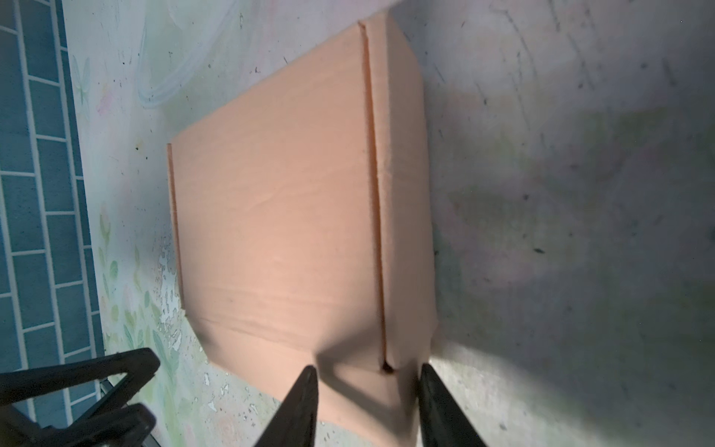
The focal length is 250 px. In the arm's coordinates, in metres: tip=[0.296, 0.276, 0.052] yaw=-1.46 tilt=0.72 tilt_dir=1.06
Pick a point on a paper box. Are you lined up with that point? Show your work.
Paper box: pixel (299, 173)
Going straight down, the gripper lands at: (361, 378)
Offset right in the picture ≈ -0.021 m
Offset up in the picture ≈ 0.071 m
Picture right, in the arm's axes = (cos(yaw), sin(yaw)) = (cos(-1.46), sin(-1.46)) = (0.111, -0.994)
Picture up, in the arm's axes = (-sin(yaw), cos(yaw)) = (0.994, 0.111)
Move = offset right * picture right + offset up * picture up = -0.021 * (0.111, -0.994) + 0.071 * (0.994, 0.111) = (0.068, 0.029) m
Goal = tip + move = (0.296, 0.276) + (0.068, 0.029) = (0.364, 0.305) m
Distance to move = sqrt(0.068^2 + 0.029^2) = 0.074 m
Lined up (within 0.02 m)? 0.074 >= 0.02, so no
